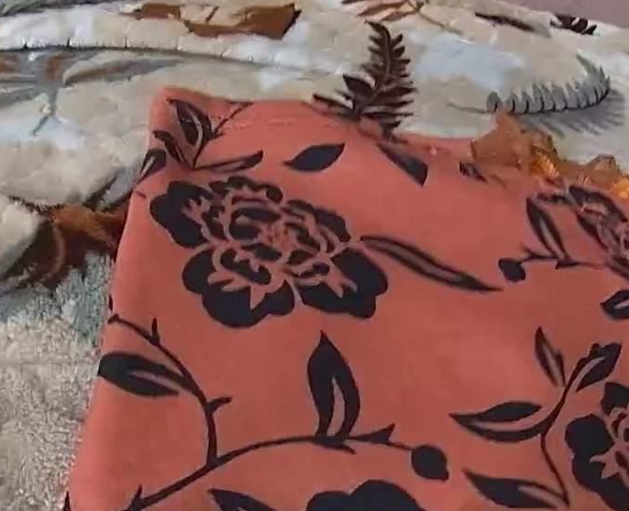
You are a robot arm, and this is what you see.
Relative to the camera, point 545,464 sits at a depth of 14 centimeters.
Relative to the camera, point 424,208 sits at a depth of 21 centimeters.
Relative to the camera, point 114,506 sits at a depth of 12 centimeters.
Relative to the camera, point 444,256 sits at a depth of 20 centimeters.
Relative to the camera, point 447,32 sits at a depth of 46 centimeters.
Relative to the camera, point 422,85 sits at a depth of 38 centimeters.
